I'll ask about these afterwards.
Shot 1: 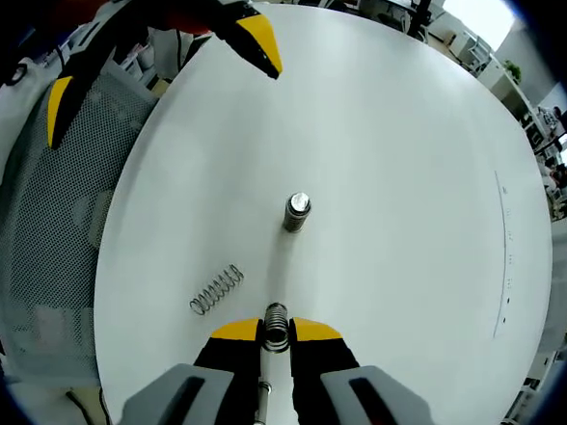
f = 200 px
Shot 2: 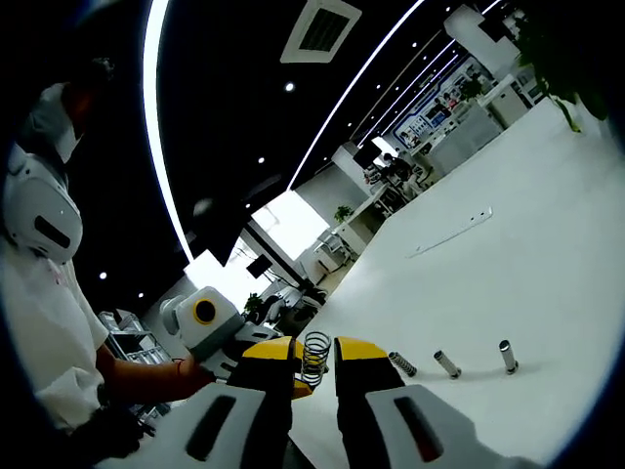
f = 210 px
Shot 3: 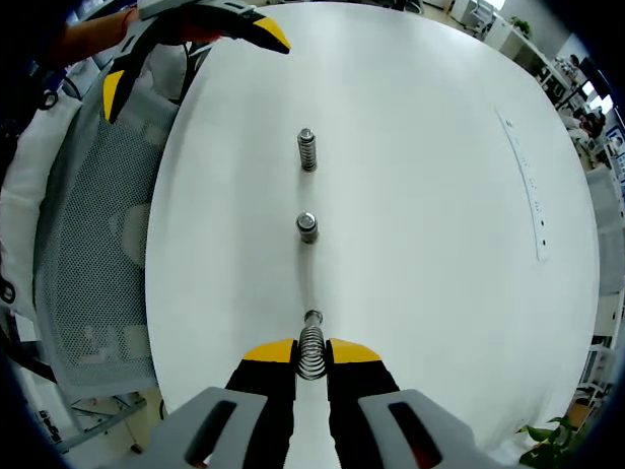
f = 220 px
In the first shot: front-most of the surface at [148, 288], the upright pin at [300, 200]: the upright pin at [300, 200]
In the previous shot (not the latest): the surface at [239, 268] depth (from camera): 452cm
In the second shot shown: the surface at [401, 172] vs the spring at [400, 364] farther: the surface at [401, 172]
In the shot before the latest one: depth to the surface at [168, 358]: 220cm
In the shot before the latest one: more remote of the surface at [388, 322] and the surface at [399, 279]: the surface at [399, 279]
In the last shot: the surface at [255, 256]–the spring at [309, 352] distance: 13cm
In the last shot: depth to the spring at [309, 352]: 10cm
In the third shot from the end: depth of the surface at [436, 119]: 22cm
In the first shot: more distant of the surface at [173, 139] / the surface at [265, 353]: the surface at [173, 139]
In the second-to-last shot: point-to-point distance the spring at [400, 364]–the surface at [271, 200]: 564cm
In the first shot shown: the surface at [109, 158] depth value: 18cm
